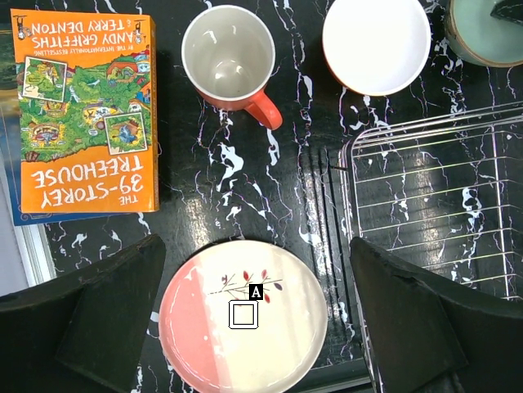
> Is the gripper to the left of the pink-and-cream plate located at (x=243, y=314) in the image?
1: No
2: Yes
1
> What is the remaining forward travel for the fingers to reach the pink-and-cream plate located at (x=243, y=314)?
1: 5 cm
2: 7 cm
2
